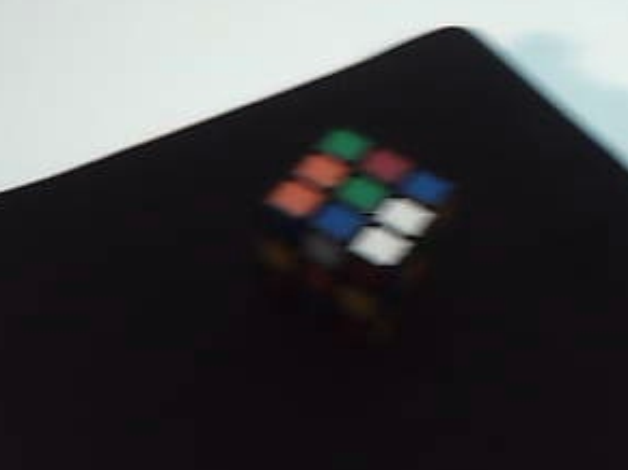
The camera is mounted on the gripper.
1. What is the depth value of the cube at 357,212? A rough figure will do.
About 39 centimetres.
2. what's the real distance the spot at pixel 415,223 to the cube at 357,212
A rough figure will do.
Best guess: 2 centimetres.
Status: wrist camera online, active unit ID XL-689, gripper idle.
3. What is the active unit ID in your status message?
The active unit ID is XL-689.
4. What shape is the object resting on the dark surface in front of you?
A cube
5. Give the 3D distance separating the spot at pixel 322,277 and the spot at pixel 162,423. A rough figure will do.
Looks like 9 centimetres.
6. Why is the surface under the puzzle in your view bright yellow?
It isn't yellow; it's black.
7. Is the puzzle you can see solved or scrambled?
Scrambled
